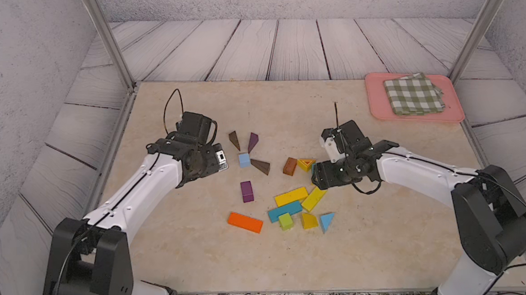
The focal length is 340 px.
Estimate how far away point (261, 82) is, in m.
1.254
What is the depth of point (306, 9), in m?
1.059
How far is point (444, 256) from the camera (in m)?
0.843
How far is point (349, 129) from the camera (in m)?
0.749
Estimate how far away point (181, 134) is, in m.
0.693
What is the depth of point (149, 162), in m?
0.579
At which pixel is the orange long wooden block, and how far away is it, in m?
(235, 219), 0.913 m
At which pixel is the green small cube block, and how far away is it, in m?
(285, 220), 0.884 m
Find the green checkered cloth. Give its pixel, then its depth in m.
(412, 94), 1.180 m
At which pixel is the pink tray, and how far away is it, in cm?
(377, 94), 119.8 cm
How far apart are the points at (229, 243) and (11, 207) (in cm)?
48.4
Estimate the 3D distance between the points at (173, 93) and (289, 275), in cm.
50.9
